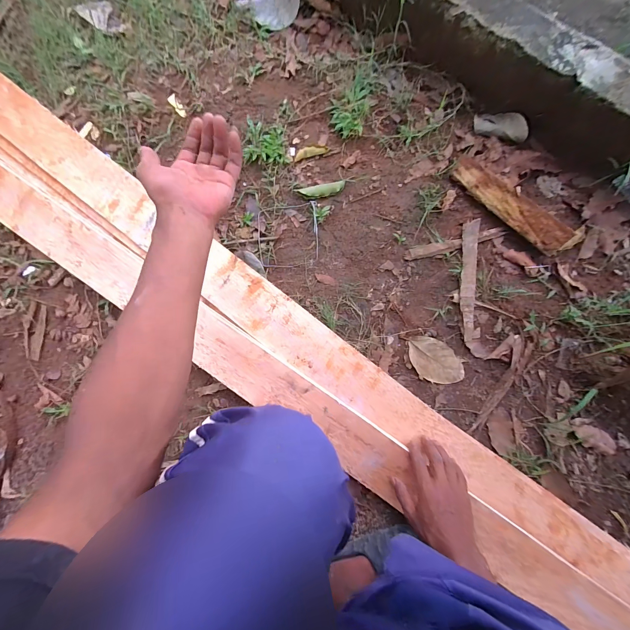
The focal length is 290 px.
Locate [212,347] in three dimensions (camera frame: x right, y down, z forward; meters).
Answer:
(-0.190, 0.060, 0.532)

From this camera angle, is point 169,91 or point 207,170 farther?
point 169,91

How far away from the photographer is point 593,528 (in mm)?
523

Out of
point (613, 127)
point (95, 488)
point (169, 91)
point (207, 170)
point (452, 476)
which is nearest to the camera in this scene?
point (95, 488)

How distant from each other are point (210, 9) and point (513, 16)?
0.62 metres

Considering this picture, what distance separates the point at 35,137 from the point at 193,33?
40.4 cm

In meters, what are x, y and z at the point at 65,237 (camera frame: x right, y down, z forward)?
(-0.490, -0.152, 0.561)

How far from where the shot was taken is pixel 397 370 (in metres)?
0.56

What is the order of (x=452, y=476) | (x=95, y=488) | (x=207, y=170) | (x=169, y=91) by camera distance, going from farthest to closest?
(x=169, y=91) > (x=452, y=476) > (x=207, y=170) > (x=95, y=488)

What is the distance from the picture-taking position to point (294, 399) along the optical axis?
0.52 metres

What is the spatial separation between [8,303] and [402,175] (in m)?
0.86

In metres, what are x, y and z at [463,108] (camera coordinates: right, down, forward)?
(0.308, -0.430, 0.594)

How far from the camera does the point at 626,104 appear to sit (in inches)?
18.87

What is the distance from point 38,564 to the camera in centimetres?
14.6

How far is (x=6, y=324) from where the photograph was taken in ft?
1.96

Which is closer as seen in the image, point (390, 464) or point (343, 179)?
point (390, 464)

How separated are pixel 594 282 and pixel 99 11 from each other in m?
1.22

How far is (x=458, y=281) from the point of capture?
0.57 m

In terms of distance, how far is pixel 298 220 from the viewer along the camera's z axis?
59.7 cm

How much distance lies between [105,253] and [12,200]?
23.9cm

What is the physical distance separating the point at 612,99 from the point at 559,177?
134 millimetres

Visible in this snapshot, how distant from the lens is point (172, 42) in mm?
630

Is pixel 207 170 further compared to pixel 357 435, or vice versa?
pixel 357 435
